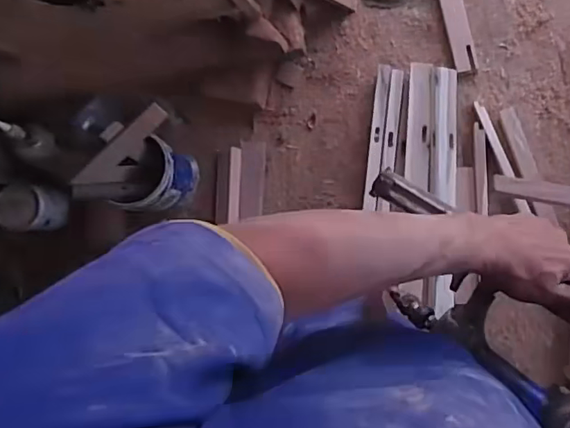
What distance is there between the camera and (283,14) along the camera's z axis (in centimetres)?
133.0

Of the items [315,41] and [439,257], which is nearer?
[439,257]

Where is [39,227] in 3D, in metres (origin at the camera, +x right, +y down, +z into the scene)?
(-0.577, 0.025, 1.465)

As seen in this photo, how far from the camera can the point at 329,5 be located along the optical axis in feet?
4.744

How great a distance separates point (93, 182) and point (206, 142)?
0.306m

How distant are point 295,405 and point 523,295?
9.87 inches

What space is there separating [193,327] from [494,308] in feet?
3.899

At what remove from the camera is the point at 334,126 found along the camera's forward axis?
144.0 centimetres

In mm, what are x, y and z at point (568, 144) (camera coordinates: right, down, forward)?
(775, -187, 1297)

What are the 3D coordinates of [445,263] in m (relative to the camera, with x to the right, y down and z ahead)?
(0.132, 0.041, 0.413)

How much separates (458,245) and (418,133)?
0.967 metres

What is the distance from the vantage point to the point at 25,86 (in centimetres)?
155.5

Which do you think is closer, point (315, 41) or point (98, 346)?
point (98, 346)

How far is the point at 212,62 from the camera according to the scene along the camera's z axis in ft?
4.594

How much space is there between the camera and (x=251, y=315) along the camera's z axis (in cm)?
32.5

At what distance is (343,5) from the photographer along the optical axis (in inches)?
57.09

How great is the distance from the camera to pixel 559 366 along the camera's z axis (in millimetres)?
1238

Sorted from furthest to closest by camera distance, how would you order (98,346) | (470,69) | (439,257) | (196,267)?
1. (470,69)
2. (439,257)
3. (196,267)
4. (98,346)

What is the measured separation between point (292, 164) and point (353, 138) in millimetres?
181

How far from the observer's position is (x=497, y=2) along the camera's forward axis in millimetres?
1348

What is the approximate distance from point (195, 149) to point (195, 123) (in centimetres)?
7.1

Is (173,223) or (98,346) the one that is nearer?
(98,346)

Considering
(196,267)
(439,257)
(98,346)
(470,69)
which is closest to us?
(98,346)
